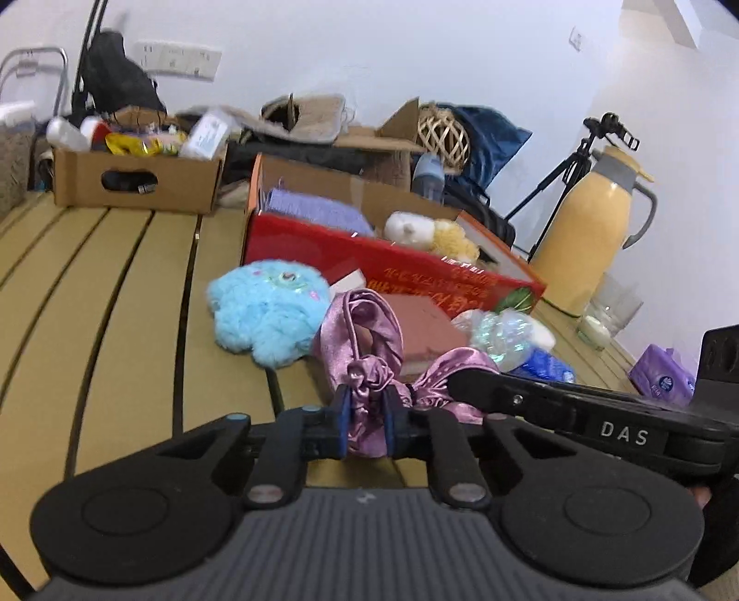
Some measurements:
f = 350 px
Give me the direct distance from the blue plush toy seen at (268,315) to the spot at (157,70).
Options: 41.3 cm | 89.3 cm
89.3 cm
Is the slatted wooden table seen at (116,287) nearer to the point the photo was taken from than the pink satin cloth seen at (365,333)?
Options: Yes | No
No
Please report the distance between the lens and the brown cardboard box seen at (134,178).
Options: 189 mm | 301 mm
301 mm
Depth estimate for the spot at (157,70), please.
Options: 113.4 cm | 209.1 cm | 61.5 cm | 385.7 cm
61.5 cm
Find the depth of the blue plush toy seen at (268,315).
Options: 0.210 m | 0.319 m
0.210 m
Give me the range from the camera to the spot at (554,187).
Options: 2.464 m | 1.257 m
1.257 m
